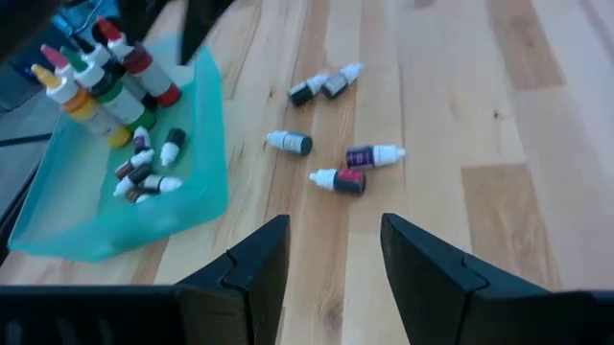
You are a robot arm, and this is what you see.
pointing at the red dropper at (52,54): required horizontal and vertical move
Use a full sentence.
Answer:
The alignment correction needed for the red dropper at (52,54) in the end effector's frame is 30.0 centimetres left and 6.6 centimetres up.
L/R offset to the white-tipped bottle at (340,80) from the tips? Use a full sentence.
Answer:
Seen from the wrist camera, the white-tipped bottle at (340,80) is offset from the fingertips by 2.1 centimetres right.
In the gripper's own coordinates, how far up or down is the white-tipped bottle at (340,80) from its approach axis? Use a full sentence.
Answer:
The gripper's vertical error to the white-tipped bottle at (340,80), expressed in its own frame, is 3.8 centimetres up.
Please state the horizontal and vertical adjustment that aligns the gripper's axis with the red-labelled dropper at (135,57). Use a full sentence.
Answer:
Before approaching the red-labelled dropper at (135,57), the arm must first move 21.6 centimetres left and 6.2 centimetres up.
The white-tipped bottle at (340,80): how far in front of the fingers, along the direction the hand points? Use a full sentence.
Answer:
Projected onto the approach axis, the distance from the fingertips to the white-tipped bottle at (340,80) comes to 23.8 centimetres.
